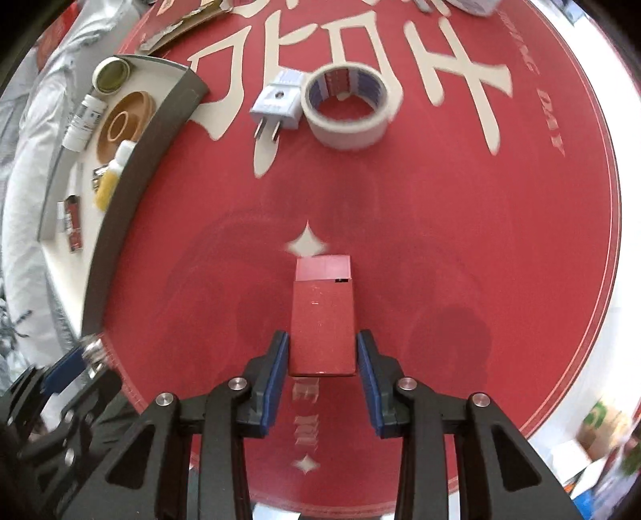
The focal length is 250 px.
What is the position of the white tape roll in centimeters, measured from the camera along the axes x right, y up, z forward?
Answer:
(1.7, 12.4, 15.3)
Estimate the offset from the camera to the white plug adapter in centimeters, expressed along x right, y up, z forward.
Answer:
(-3.2, 12.2, 14.4)
